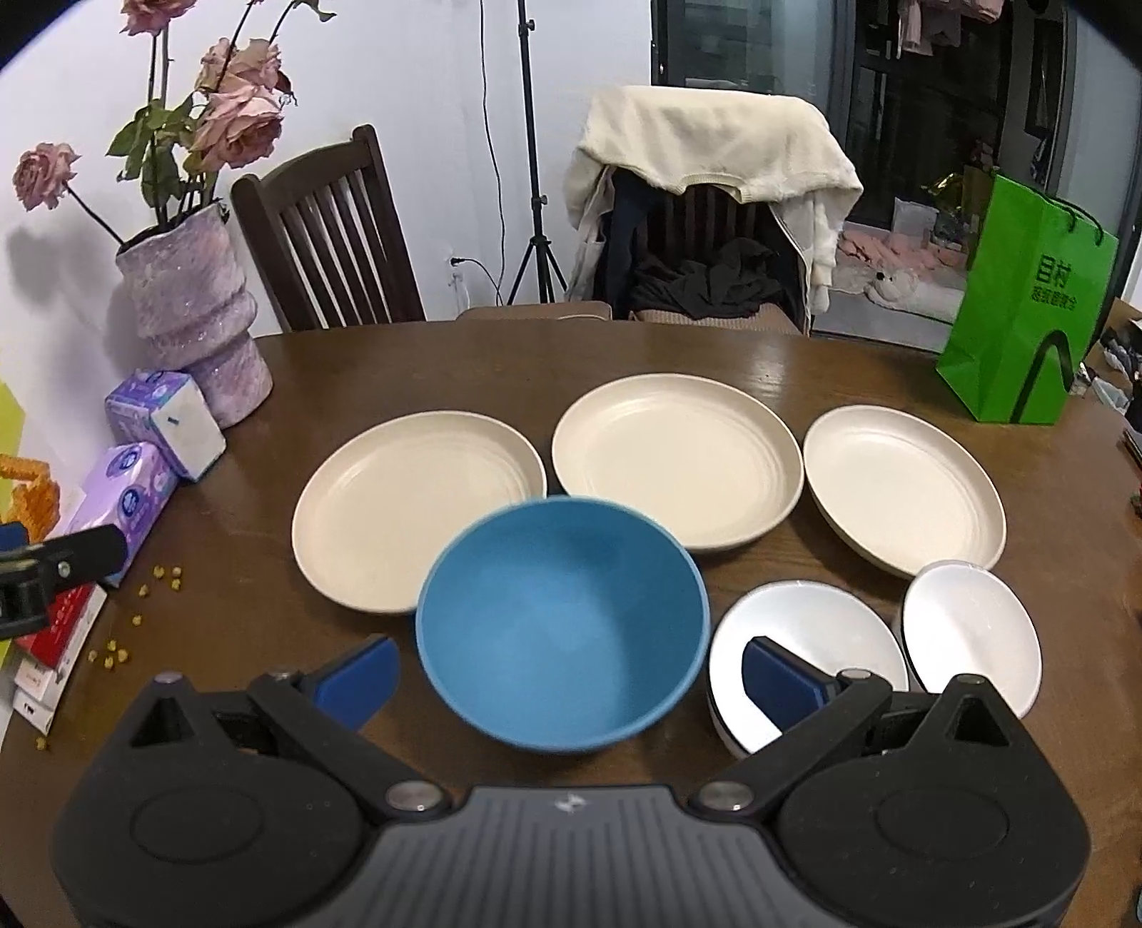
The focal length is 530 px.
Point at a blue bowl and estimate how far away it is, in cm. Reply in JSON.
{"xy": [561, 629], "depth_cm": 33.5}
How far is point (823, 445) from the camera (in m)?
0.426
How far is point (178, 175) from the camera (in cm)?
29.7
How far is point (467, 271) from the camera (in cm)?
151.9
